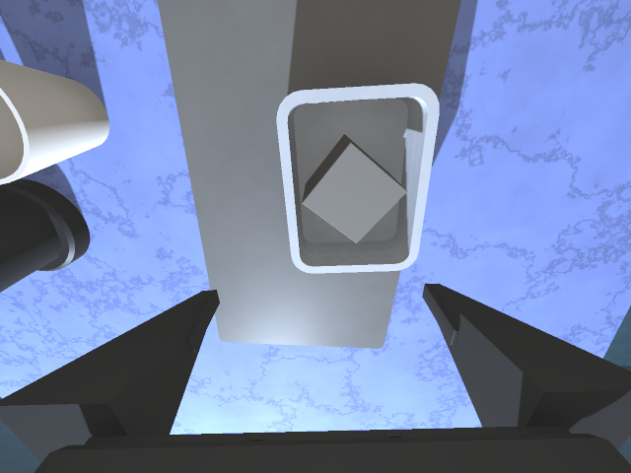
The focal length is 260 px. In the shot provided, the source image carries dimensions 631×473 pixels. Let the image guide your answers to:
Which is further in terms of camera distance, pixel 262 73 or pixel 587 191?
pixel 587 191

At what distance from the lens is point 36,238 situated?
221 mm

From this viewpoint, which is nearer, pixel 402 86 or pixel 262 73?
pixel 402 86

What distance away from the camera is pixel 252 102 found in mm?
205

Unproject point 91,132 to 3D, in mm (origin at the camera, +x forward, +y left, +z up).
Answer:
(196, 169, 79)

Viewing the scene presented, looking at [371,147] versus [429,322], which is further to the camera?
[429,322]

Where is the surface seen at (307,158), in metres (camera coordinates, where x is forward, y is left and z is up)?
(0.220, 0.007, 0.067)

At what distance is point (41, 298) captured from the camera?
302 millimetres

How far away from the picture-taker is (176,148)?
223 mm

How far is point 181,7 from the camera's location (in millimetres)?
179

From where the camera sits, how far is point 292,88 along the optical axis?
7.85 inches

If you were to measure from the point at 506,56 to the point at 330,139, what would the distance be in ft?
0.454

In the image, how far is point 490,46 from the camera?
0.186m

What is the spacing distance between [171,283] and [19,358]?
27.4 centimetres

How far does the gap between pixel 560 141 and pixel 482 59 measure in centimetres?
9.8

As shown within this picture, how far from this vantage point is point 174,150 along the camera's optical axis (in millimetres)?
223

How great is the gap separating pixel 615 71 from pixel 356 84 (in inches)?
7.51
